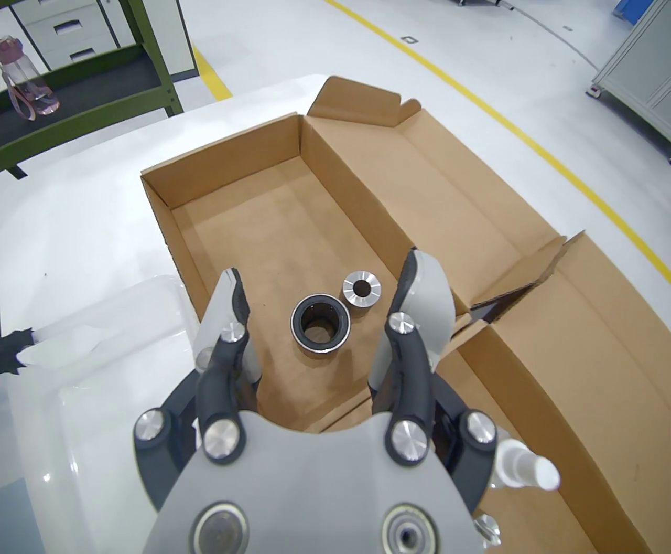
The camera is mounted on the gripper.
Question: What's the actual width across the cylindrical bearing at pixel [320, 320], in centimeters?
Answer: ~5.1 centimeters

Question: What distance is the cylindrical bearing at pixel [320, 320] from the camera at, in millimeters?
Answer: ~252 millimeters

